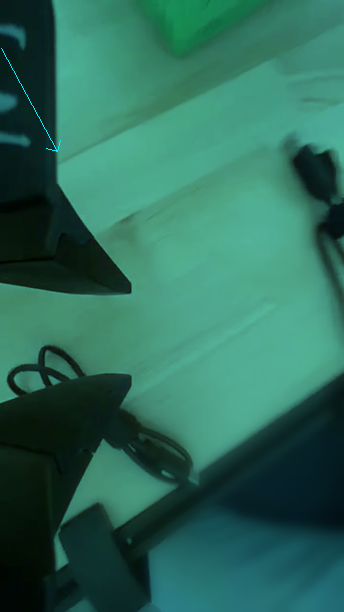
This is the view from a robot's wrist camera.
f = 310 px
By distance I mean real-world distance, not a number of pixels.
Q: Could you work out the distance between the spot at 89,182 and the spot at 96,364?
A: 10.9 cm
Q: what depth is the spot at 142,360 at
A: 18.6 cm
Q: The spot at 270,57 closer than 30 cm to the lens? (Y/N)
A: Y
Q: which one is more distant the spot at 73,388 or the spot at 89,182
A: the spot at 89,182
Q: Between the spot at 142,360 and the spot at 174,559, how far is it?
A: 12.2 cm
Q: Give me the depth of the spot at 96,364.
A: 18.2 cm
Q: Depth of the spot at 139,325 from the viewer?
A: 18.6 cm
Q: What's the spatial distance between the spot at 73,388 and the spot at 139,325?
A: 9.7 cm
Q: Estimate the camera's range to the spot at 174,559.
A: 18.5 cm
